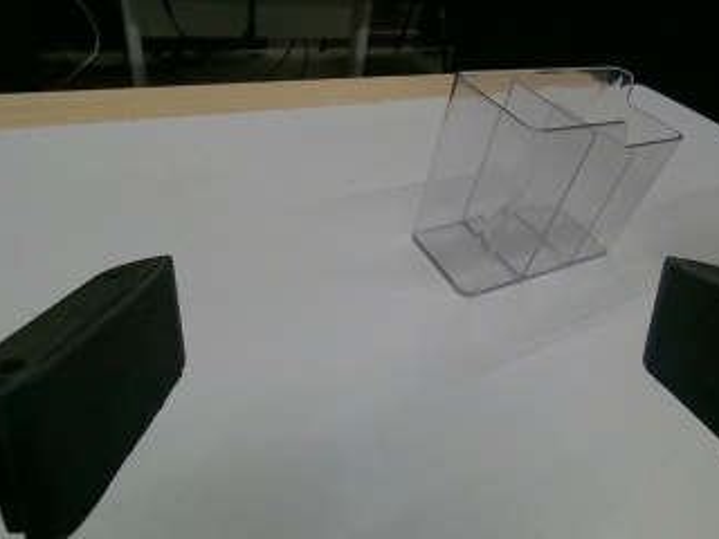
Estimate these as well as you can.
Wider than 32 cm? I mean the organizer. Answer: no
